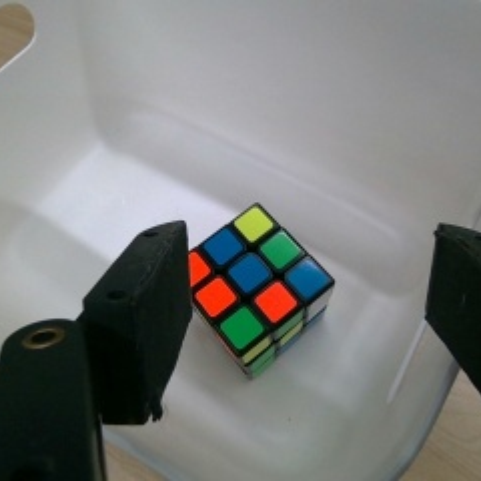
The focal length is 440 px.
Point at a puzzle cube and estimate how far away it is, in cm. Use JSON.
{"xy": [261, 283], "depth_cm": 20.3}
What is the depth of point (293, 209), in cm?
28.6
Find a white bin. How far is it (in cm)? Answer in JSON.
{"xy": [355, 113], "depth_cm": 23.6}
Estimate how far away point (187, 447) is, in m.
0.23
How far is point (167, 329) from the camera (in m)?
0.08
